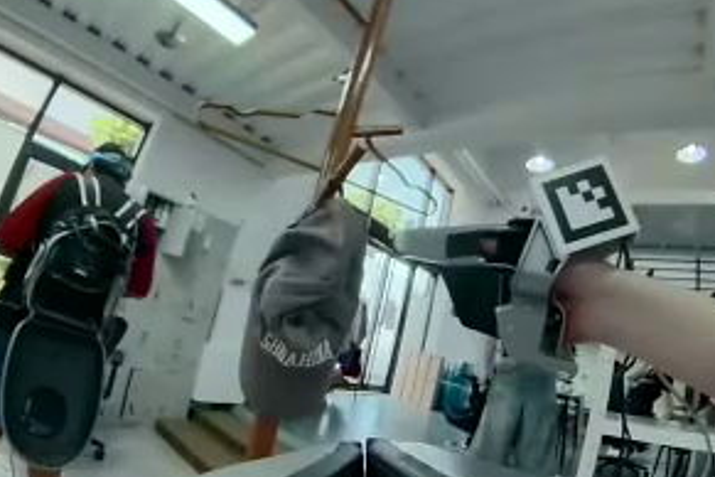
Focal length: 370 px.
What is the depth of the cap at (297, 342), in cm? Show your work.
Actual span ≈ 29.9 cm
Edge pixels: (285, 418), (322, 202)
Apparent span = √((322 - 285)² + (418 - 202)²) = 219 px
Depth = focal length × actual span / apparent span = 370 × 29.9 / 219 = 50.5 cm
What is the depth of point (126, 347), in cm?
260.8
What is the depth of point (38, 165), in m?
2.708
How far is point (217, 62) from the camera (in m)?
2.811
